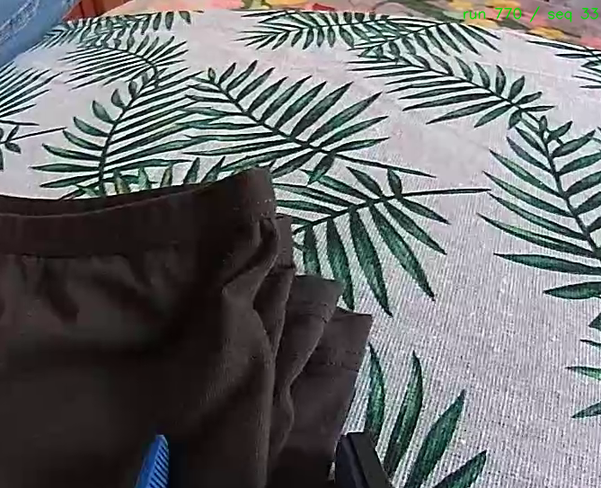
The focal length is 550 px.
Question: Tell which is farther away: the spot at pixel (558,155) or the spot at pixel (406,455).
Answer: The spot at pixel (558,155).

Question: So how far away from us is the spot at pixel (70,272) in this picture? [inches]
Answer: 6 inches.

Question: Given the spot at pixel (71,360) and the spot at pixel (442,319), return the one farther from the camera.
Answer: The spot at pixel (442,319).

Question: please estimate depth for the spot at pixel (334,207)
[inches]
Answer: 9 inches.

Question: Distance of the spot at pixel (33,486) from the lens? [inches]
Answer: 5 inches.

